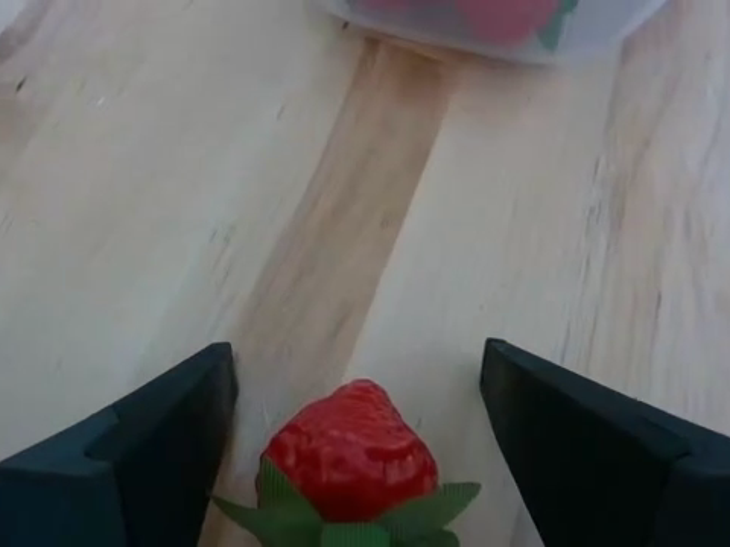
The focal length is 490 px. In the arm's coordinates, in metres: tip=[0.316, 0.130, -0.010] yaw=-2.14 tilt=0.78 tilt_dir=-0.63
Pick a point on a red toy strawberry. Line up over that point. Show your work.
Red toy strawberry: at (349, 488)
Going straight down, the gripper lands at: (352, 364)
Error right in the picture ~ -0.005 m
Error up in the picture ~ -0.027 m
Picture right, in the arm's axes = (cos(yaw), sin(yaw)) = (cos(-2.14), sin(-2.14)) = (-0.539, -0.842)
Picture up, in the arm's axes = (-sin(yaw), cos(yaw)) = (0.842, -0.539)
Move = error right * picture right + error up * picture up = -0.005 * (-0.539, -0.842) + (-0.027) * (0.842, -0.539) = (-0.020, 0.019) m
Goal = tip + move = (0.316, 0.130) + (-0.020, 0.019) = (0.296, 0.149) m
Distance to move = sqrt((-0.020)**2 + 0.019**2) = 0.028 m
Lined up already (within 0.02 m)? 0.028 >= 0.02, so no
